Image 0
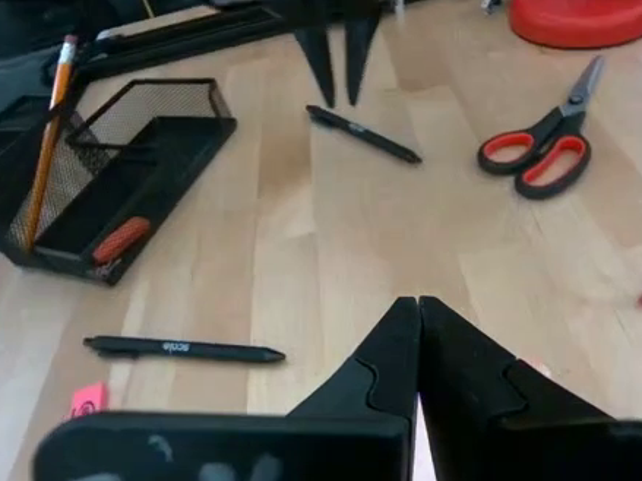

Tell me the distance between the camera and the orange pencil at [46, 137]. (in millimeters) 381
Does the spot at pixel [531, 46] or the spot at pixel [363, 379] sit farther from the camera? spot at pixel [531, 46]
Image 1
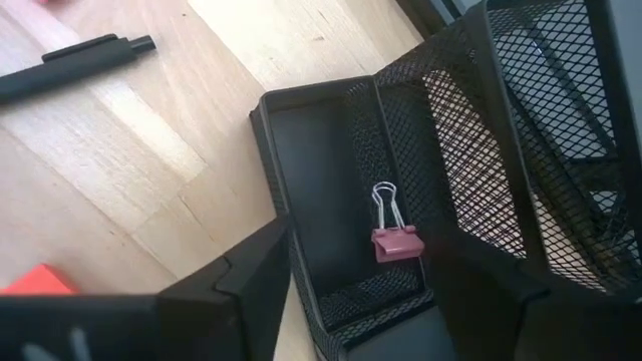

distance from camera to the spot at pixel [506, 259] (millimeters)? 74
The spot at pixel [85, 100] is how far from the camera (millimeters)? 140
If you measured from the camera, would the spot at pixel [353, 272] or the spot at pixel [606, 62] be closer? spot at pixel [606, 62]
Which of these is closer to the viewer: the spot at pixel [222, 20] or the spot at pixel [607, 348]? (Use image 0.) spot at pixel [607, 348]
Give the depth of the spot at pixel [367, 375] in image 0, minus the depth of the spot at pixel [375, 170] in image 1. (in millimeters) -100
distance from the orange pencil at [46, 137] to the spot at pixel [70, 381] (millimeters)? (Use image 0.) 190
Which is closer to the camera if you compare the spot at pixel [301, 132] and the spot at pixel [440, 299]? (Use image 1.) spot at pixel [440, 299]
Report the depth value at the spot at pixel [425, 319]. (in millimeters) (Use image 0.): 90
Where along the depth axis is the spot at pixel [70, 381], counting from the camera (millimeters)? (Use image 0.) 319
